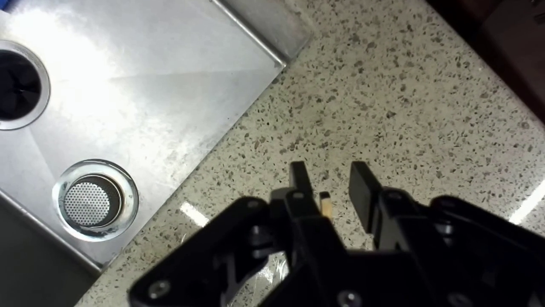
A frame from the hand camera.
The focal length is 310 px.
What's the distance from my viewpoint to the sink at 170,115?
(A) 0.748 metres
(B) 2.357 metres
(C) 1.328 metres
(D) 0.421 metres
(D)
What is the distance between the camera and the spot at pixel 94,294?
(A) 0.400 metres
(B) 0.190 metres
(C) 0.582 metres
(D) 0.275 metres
(D)
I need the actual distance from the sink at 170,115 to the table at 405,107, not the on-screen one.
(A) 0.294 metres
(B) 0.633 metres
(A)
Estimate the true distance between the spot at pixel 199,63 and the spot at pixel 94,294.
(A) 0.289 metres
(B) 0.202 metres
(A)
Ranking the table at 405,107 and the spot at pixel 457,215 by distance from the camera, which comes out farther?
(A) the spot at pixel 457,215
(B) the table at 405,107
(B)
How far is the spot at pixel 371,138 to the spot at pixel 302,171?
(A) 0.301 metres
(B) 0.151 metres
(B)
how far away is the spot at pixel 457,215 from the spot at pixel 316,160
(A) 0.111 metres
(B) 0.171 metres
(B)
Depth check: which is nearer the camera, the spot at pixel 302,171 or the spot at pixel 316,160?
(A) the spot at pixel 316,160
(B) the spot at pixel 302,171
(B)
